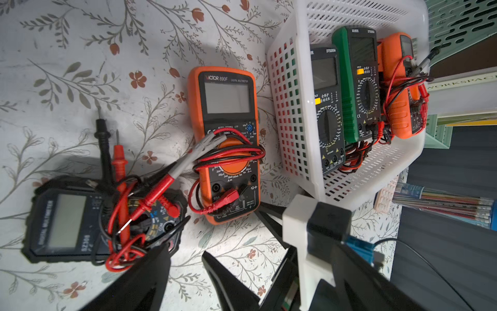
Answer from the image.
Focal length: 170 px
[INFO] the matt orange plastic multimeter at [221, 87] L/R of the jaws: left
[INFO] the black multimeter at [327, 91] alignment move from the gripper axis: right 11.0 cm, up 5.3 cm
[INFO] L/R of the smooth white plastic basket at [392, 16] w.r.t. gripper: right
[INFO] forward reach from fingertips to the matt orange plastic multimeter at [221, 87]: 14.6 cm
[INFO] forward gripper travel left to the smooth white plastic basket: 29.8 cm
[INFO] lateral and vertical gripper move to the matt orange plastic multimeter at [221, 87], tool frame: left 3.0 cm, up 6.3 cm
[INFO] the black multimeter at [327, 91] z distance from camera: 24.3 cm
